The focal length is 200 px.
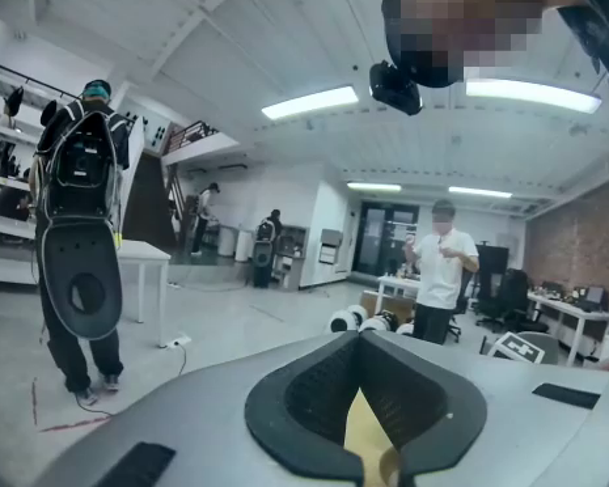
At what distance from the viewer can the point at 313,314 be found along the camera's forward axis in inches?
110.22

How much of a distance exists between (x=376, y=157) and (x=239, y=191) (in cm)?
356.0

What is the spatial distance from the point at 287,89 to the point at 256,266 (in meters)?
2.84

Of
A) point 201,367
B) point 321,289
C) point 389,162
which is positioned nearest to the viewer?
point 201,367

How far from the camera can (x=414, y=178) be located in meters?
3.61

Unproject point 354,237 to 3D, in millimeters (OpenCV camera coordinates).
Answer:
(1401, -164, 5502)

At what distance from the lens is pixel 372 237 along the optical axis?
5.21m

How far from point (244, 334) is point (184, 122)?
839.8 centimetres

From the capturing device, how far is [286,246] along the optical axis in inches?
165.10

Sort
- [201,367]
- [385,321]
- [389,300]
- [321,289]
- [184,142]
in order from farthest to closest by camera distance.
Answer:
[184,142]
[321,289]
[389,300]
[385,321]
[201,367]

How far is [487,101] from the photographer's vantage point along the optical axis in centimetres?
122.7

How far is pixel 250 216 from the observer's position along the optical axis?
4869 mm

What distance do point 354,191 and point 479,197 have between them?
3.22 meters

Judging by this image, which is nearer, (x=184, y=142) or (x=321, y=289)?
(x=321, y=289)

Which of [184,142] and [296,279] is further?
[184,142]

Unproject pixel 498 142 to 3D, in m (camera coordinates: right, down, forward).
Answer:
(2.599, -1.431, 1.706)

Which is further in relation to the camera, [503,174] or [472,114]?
[503,174]

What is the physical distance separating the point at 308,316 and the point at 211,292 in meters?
1.50

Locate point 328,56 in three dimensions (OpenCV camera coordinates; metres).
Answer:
(0.129, -1.837, 1.501)

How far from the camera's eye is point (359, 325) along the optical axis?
2.00 metres

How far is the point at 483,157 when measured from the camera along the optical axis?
2.18 m

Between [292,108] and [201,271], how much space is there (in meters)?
2.86

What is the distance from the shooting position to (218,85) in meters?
2.26
